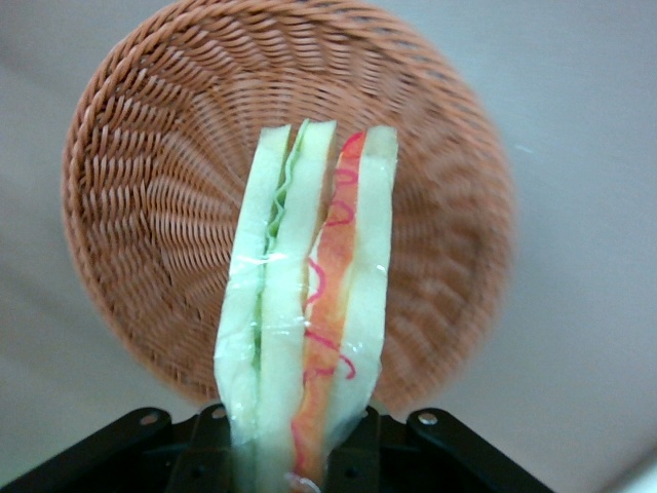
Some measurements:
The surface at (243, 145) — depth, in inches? 10.9 inches
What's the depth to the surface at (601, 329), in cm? 30.1 centimetres
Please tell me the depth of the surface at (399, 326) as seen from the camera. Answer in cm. 30.1 centimetres
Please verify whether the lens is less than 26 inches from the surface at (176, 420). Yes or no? yes
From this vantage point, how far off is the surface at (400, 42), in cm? 20.6 centimetres
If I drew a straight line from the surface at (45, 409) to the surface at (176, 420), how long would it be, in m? 0.143 metres
